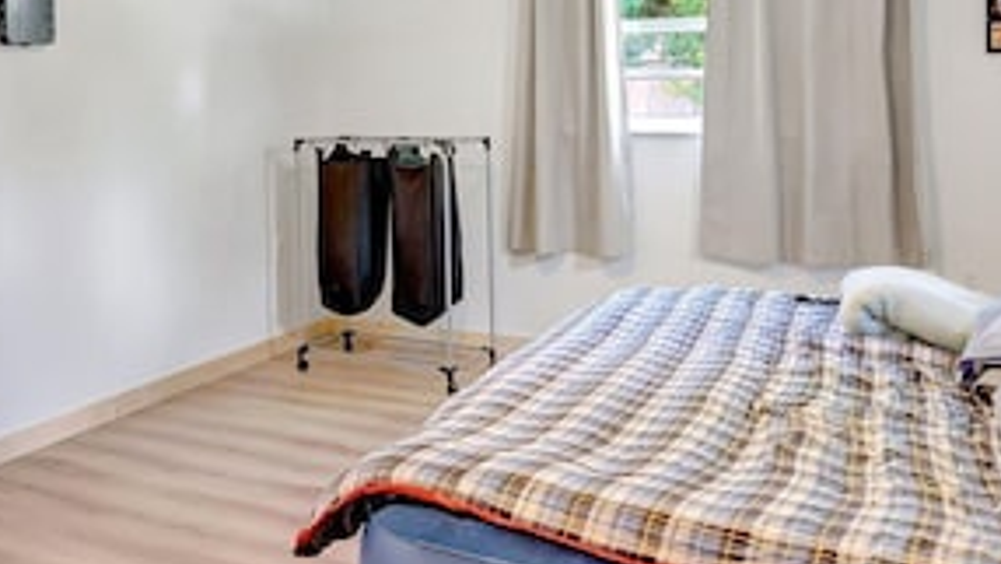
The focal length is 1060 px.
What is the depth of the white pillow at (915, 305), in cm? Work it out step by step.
Edge pixels: (839, 290), (980, 320)
Physical size ≈ 34.4 cm
Size in pixels = √((980 - 839)² + (320 - 290)²) = 144 px
Depth = focal length × physical size / size in pixels = 1060 × 34.4 / 144 = 253.2 cm
